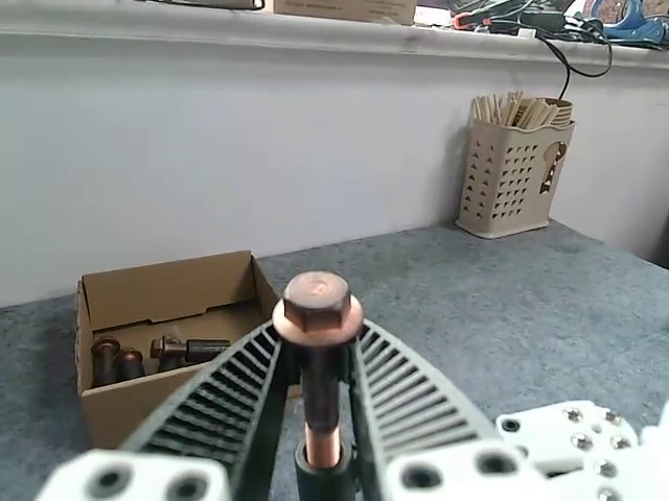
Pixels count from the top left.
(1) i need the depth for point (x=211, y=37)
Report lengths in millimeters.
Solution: Depth: 417 millimeters.
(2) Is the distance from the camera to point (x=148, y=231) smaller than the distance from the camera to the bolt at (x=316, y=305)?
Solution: no
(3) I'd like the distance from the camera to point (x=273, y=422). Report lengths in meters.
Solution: 0.102 meters from the camera.
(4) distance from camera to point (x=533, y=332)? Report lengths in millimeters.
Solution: Looks like 472 millimeters.
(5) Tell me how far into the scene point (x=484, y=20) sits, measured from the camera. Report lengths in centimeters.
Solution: Roughly 64.6 centimeters.
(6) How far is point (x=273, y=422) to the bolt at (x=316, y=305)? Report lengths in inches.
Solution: roughly 1.1 inches
